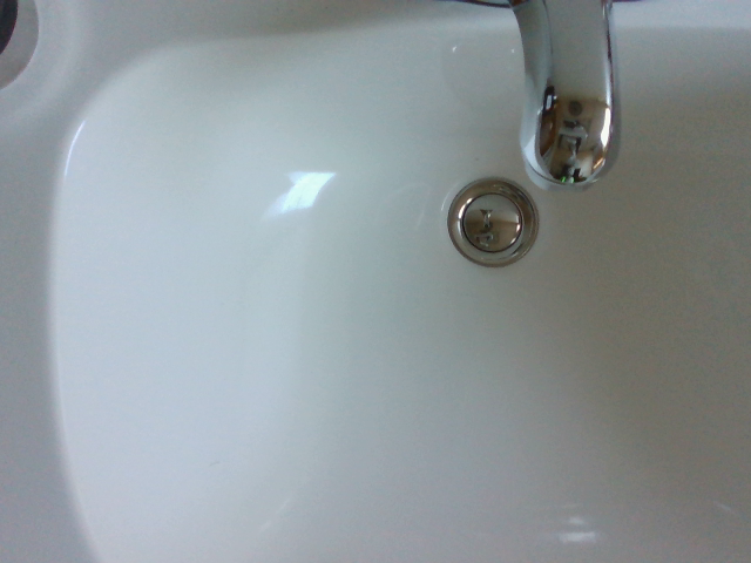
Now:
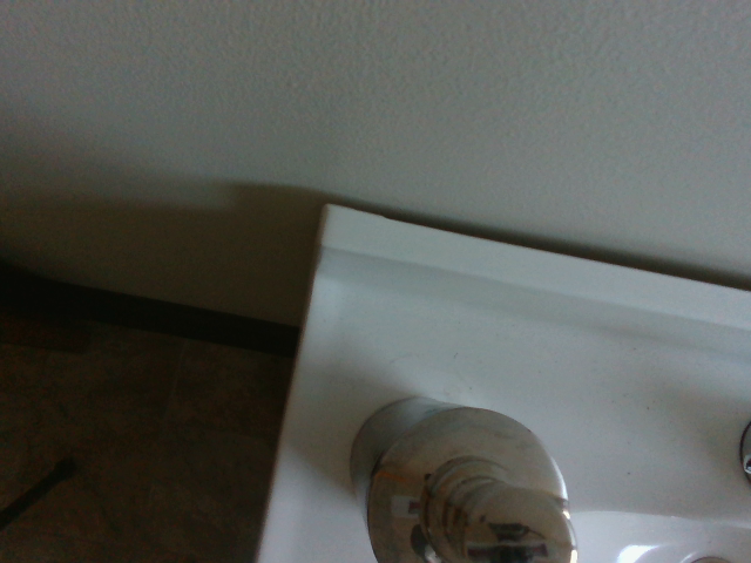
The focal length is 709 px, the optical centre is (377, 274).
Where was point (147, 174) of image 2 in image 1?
out of view
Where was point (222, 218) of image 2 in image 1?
out of view
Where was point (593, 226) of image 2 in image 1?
out of view
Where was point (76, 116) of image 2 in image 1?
out of view
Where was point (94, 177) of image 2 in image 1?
out of view
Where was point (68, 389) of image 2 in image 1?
out of view
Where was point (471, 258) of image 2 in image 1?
out of view
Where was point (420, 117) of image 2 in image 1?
out of view
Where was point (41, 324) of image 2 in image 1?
out of view
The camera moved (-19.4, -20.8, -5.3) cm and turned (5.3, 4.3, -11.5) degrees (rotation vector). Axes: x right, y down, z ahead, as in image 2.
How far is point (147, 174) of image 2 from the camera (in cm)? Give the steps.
In image 1: out of view, so can't triangulate
Depth ≈ 33.9 cm
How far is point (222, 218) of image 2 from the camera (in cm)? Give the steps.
In image 1: out of view, so can't triangulate
Depth ≈ 40.3 cm
